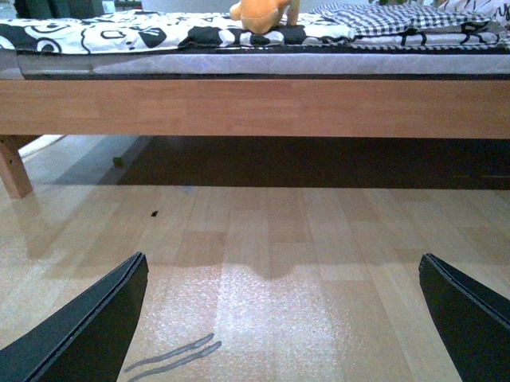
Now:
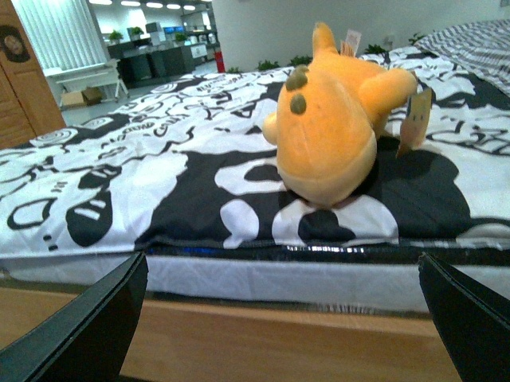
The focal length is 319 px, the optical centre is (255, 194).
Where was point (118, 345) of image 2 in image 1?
on the gripper
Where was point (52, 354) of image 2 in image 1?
on the gripper
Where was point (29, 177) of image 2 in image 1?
out of view
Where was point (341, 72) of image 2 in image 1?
out of view
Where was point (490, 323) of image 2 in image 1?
on the gripper
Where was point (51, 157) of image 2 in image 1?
out of view
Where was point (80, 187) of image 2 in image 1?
out of view
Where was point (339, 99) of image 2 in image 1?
out of view
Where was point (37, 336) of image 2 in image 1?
on the gripper
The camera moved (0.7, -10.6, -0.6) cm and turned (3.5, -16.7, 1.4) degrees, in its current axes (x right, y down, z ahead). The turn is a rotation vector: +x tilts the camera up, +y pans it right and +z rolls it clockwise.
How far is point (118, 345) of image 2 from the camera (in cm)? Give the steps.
Match in image 1: it moves with the camera, so can't triangulate
Depth ≈ 8.2 cm
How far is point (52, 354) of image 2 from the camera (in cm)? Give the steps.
Match in image 1: it moves with the camera, so can't triangulate
Depth ≈ 6.2 cm
